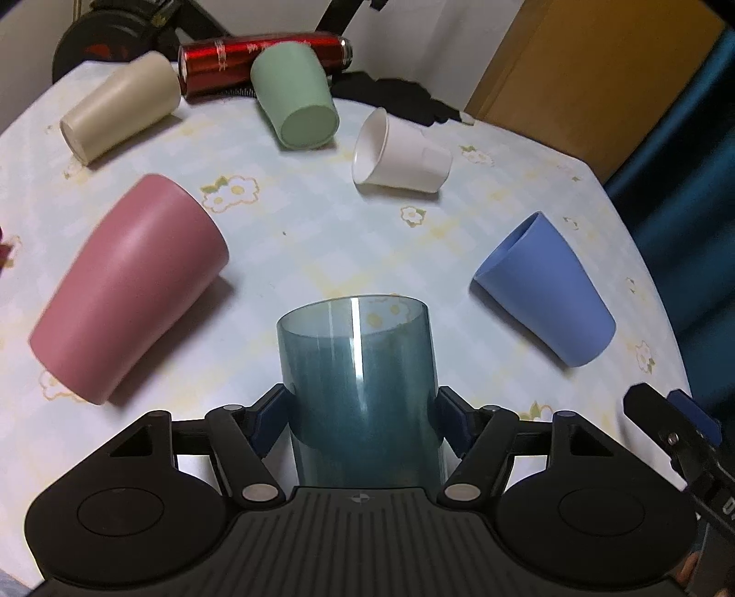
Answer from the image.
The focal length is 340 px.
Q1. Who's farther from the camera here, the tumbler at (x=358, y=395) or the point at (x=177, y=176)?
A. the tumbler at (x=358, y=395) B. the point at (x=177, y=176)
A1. B

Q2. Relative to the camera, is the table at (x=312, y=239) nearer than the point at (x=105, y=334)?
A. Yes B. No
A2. B

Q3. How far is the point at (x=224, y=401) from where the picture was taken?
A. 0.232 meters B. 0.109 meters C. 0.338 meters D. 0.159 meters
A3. D

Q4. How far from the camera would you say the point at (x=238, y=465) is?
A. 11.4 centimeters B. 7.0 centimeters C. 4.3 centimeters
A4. B

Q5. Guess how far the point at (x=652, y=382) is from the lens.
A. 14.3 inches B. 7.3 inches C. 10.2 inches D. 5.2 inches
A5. C

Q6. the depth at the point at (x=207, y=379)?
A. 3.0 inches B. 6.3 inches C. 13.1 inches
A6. B

